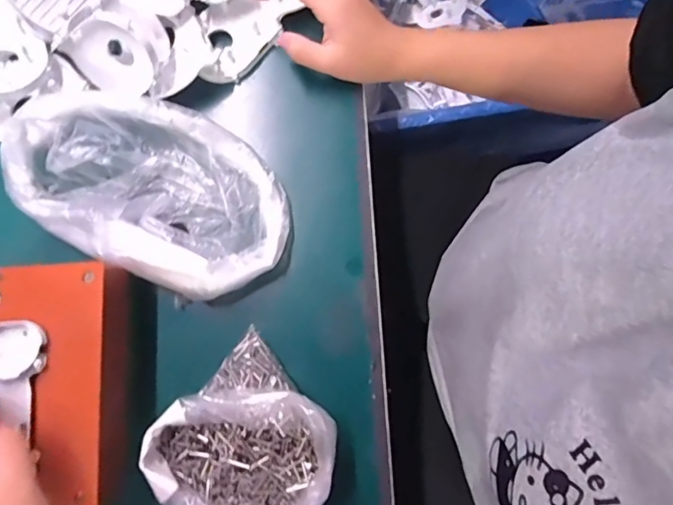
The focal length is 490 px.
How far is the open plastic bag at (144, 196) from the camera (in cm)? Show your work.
Edge pixels: (0, 127), (284, 251)
Physical size ≈ 24.9 cm
Size in pixels = √((284 − 0)² + (251 − 127)²) = 310 px
Distance = focal length × physical size / size in pixels = 490 × 24.9 / 310 = 39.4 cm
